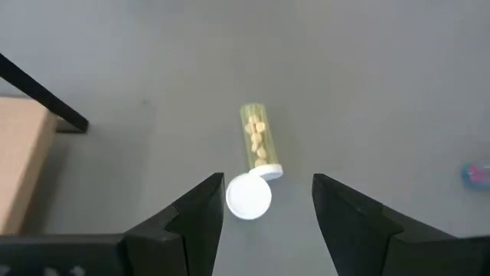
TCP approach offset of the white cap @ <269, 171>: 7.1 cm
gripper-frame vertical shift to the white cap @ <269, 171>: 3.0 cm down
